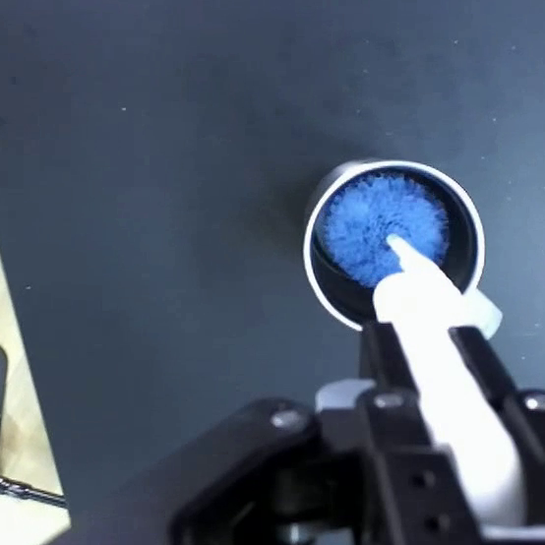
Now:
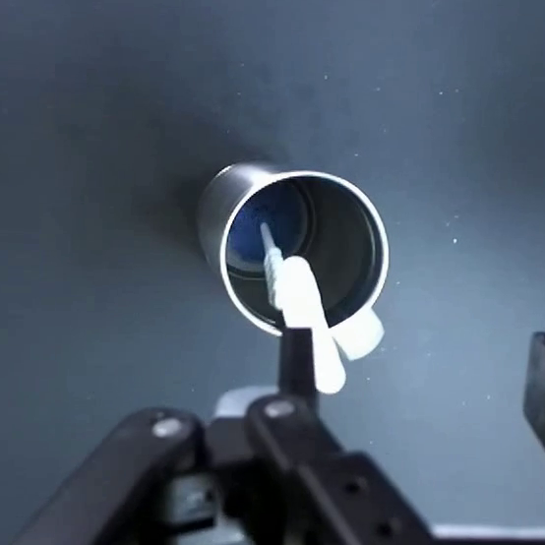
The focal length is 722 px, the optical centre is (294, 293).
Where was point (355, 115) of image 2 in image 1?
[489, 79]
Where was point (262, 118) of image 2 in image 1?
[390, 94]
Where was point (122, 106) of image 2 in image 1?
[250, 98]
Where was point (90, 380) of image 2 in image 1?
[237, 371]
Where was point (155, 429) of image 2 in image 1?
on the gripper
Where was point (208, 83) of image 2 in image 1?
[332, 64]
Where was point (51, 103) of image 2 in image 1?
[184, 103]
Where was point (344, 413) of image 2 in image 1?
hidden
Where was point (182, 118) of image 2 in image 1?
[309, 103]
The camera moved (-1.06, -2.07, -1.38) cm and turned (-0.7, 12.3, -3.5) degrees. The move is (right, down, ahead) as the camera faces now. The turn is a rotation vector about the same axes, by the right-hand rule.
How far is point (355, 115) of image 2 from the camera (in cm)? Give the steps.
In image 1: (489, 79)
Lens distortion: small
With the camera's turn undone = (489, 79) rotated by (0.7, -12.3, 3.5) degrees = (342, 84)
Shift in y = 84 - 115 = -31 px
Pixels from centre = 84 - 293 = -209 px
Depth = (focal length * move down - pixels from centre * move ahead) / shift = (722 * (-2.07) - (-209) * (-1.38)) / (-31) = (-1494.54 - 288.42) / (-31) = -1782.96 / (-31) = 57.5 cm
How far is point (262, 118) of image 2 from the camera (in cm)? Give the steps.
In image 1: (390, 94)
Lens distortion: small
With the camera's turn undone = (390, 94) rotated by (0.7, -12.3, 3.5) degrees = (247, 87)
Shift in y = 87 - 118 = -31 px
Pixels from centre = 87 - 293 = -206 px
Depth = (focal length * move down - pixels from centre * move ahead) / shift = (722 * (-2.07) - (-206) * (-1.38)) / (-31) = (-1494.54 - 284.28) / (-31) = -1778.82 / (-31) = 57.4 cm
